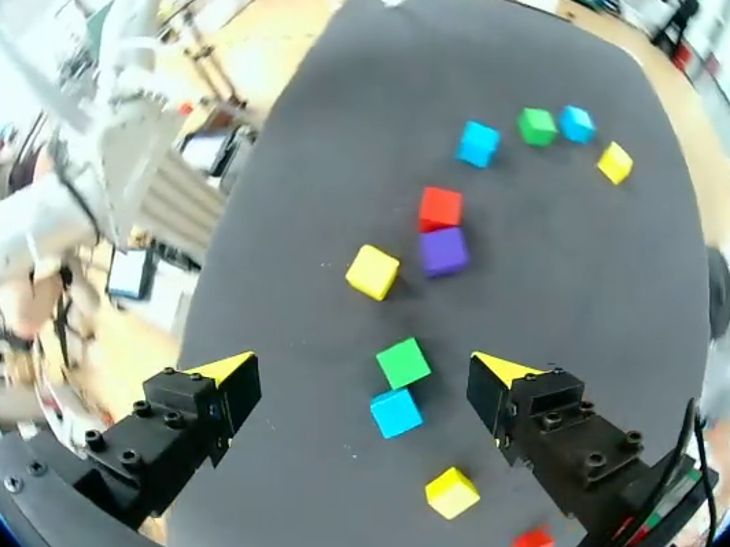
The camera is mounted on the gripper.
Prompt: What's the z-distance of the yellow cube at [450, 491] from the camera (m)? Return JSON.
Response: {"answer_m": 0.172}

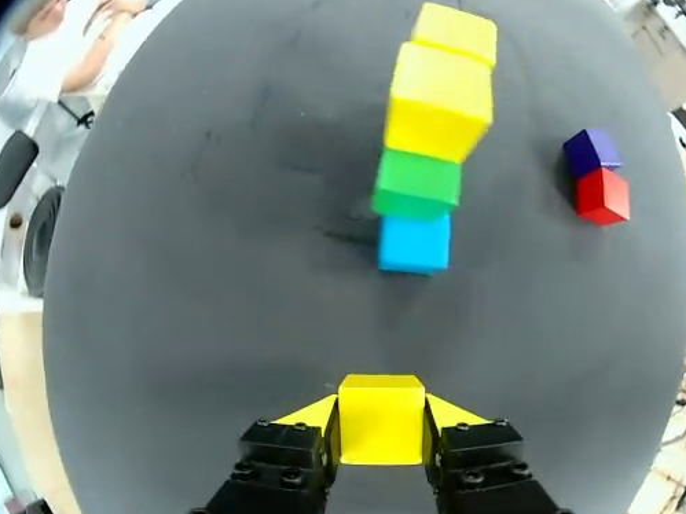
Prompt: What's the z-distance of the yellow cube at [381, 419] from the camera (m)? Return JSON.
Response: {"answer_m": 0.087}

